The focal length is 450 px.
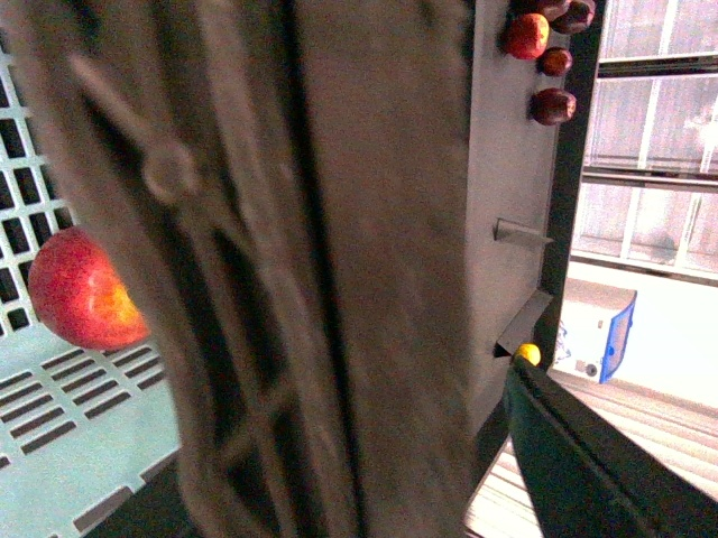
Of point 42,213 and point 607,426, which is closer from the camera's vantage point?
point 607,426

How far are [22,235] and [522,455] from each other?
0.31 meters

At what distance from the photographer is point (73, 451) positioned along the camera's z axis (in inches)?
8.94

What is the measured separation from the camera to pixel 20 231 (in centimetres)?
27.2

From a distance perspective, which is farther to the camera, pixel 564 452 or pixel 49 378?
pixel 49 378

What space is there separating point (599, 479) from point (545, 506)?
21 mm

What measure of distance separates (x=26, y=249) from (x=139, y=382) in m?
0.11

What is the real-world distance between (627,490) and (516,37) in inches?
35.38

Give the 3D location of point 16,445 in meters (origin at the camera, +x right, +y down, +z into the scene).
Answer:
(-0.176, 0.088, 0.229)

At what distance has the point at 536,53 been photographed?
31.99 inches

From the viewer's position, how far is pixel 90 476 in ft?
0.70

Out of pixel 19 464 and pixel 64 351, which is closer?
pixel 19 464

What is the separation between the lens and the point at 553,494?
80 millimetres

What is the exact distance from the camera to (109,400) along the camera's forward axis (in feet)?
0.85

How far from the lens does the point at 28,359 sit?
11.07 inches

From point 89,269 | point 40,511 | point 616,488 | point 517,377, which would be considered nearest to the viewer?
point 616,488

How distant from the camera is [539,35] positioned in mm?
790

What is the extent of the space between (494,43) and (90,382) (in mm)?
804

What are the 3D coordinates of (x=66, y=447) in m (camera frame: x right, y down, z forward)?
(-0.150, 0.089, 0.228)

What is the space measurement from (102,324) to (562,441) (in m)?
0.26

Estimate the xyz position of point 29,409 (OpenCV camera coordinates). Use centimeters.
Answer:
(-18.6, 7.6, 25.1)

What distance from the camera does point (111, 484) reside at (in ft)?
0.69

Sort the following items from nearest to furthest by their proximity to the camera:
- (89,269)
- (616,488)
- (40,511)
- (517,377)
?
(616,488) → (517,377) → (40,511) → (89,269)
